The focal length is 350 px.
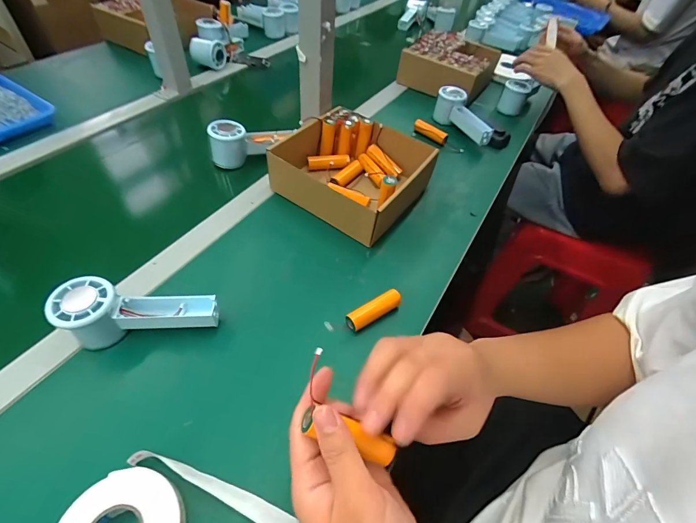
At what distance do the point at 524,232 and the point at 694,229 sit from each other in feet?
1.119

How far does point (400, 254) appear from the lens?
0.492 m

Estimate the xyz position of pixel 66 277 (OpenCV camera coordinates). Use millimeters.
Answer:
(-754, 43, 934)

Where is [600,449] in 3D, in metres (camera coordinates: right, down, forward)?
(0.224, 0.166, 0.309)

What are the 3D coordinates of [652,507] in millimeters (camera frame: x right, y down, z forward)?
(209, 168, 238)

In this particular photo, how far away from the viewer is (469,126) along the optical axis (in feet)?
2.298

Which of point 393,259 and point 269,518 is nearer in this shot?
point 269,518

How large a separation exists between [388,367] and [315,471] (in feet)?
0.287

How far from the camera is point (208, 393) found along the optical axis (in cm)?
42.3

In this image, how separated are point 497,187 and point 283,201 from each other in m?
0.376

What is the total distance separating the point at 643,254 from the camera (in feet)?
2.744

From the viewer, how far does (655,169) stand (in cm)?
57.7

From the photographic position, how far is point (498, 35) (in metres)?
1.031

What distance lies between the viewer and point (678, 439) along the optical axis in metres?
0.246

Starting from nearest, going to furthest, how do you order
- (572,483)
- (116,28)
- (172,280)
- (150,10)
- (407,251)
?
(572,483) → (172,280) → (407,251) → (150,10) → (116,28)

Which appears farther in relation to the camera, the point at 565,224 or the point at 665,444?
the point at 565,224

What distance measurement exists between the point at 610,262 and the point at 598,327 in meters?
0.589

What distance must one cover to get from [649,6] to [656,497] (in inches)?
71.05

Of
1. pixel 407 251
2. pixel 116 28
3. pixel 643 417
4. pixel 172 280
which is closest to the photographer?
pixel 643 417

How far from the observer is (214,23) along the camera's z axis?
0.841 m

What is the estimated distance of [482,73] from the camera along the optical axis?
0.781m

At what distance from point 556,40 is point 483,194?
1.520 feet
